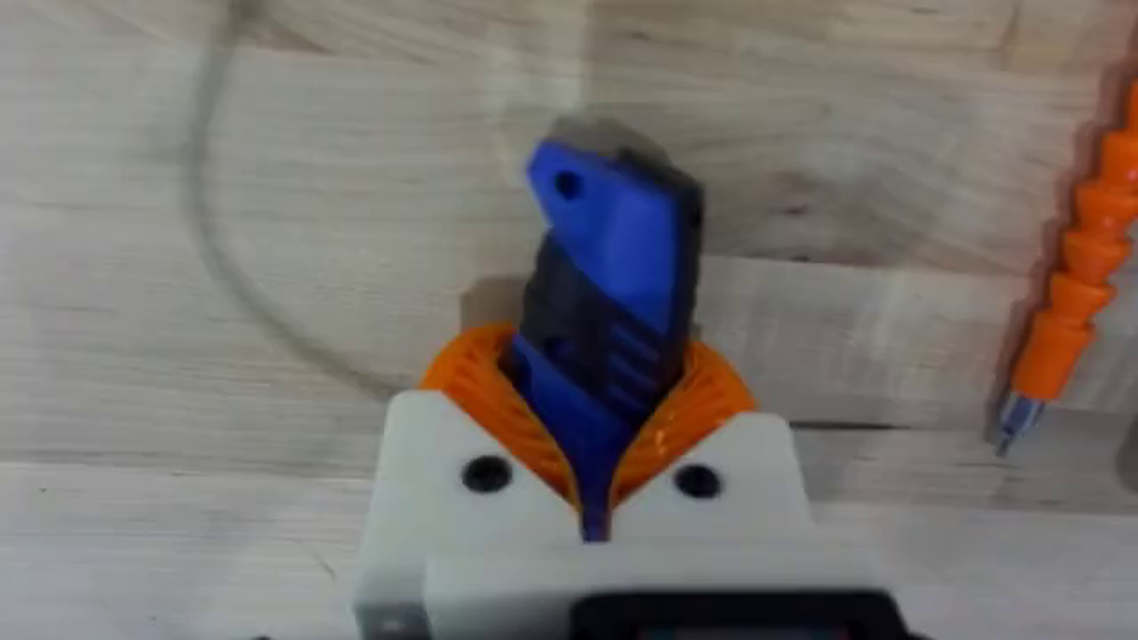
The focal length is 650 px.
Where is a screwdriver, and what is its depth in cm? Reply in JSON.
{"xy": [1096, 242], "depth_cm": 18.4}
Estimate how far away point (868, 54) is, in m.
0.170
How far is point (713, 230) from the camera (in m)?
0.189
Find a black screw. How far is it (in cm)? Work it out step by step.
Location: (488, 472)
Opposite edges: (463, 474), (511, 474)
Apparent span = 511 − 463 = 48 px
True span ≈ 1.0 cm
Depth = focal length × true span / apparent span = 650 × 1.0 / 48 = 13.5 cm
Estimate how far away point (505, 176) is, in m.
0.180
